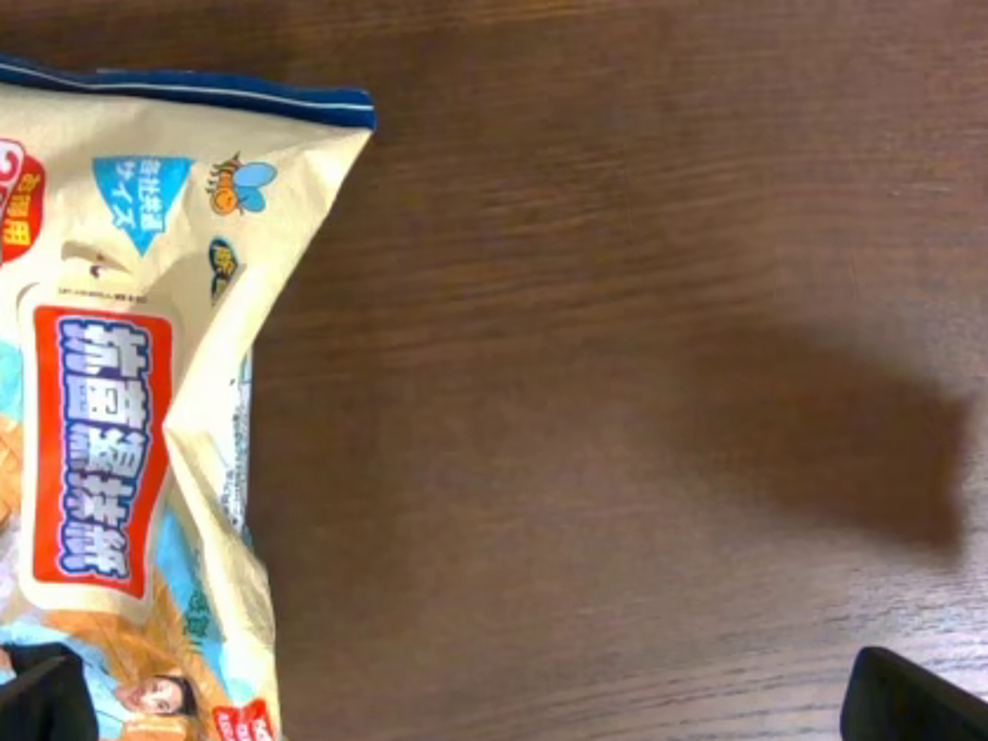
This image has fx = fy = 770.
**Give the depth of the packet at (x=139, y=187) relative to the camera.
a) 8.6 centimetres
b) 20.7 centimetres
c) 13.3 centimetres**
b)

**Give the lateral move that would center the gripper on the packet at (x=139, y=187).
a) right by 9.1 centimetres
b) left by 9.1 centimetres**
b)

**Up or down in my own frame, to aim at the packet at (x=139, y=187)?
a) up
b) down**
a)

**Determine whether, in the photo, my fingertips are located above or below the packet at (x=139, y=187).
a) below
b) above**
a)

